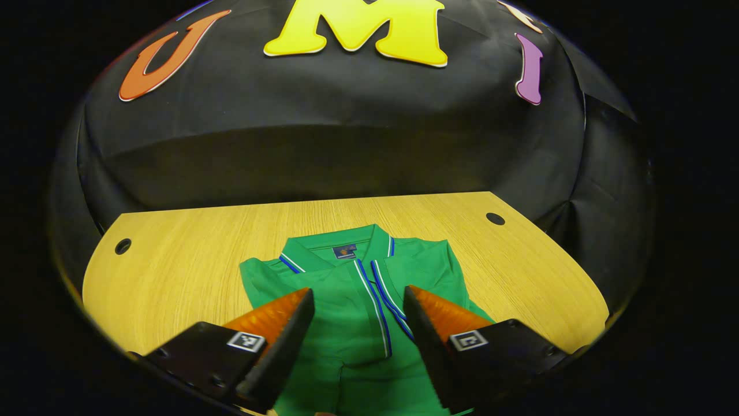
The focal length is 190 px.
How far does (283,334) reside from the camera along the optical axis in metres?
0.06

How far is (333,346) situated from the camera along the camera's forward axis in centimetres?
12.4

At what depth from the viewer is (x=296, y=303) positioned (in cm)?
10.1

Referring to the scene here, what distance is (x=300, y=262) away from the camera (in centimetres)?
21.9

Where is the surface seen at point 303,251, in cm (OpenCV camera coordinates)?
(-8.9, 6.6, 23.5)

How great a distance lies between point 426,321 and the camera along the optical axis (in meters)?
0.08

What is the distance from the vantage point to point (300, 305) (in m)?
0.10

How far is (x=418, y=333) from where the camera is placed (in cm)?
8.4

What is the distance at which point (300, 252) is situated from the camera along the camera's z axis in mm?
234

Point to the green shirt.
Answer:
(358, 323)

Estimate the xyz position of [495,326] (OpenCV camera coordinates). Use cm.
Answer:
(6.0, 6.3, 5.3)
